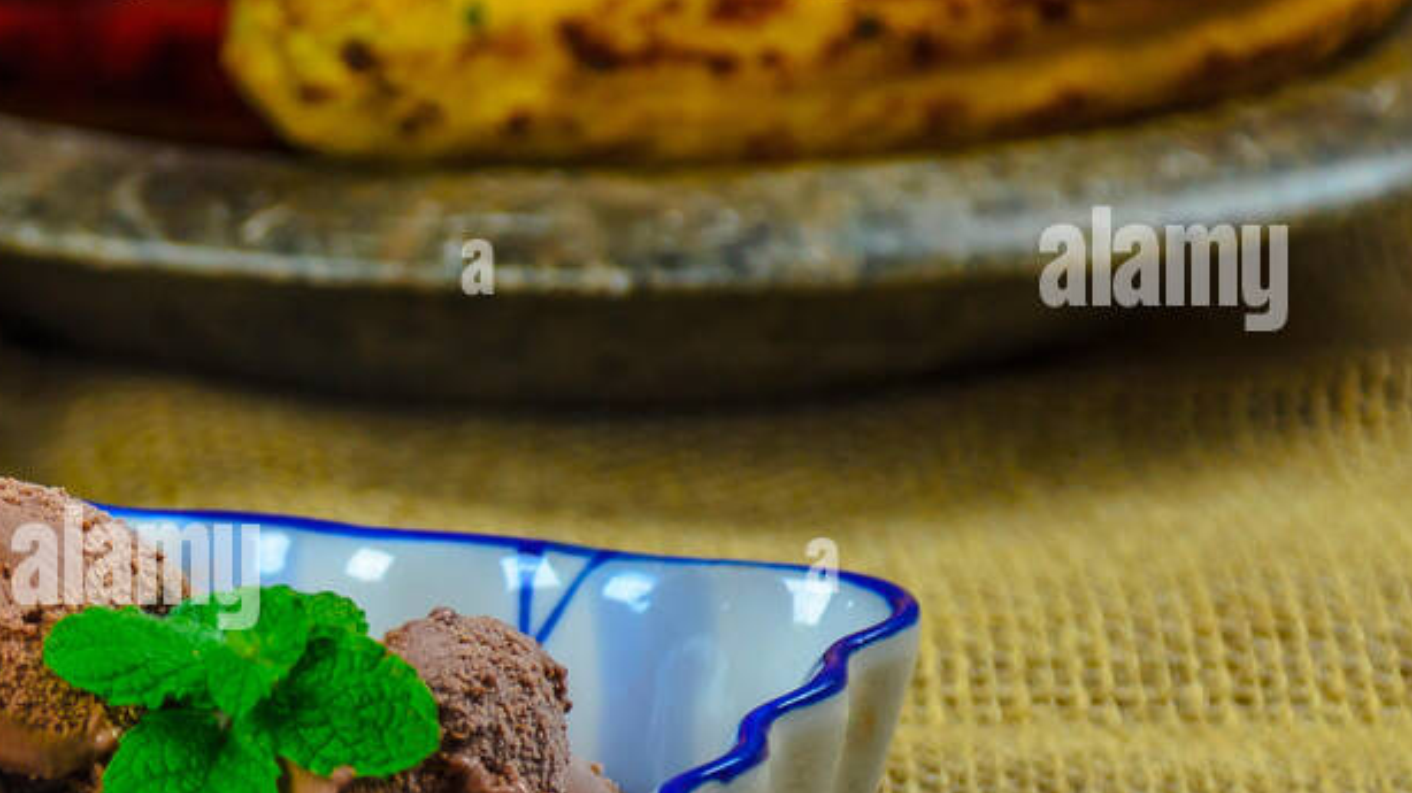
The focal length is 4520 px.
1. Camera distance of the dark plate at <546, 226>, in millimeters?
545
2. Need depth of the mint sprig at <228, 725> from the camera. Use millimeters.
411
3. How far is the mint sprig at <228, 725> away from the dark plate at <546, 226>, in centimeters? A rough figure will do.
15
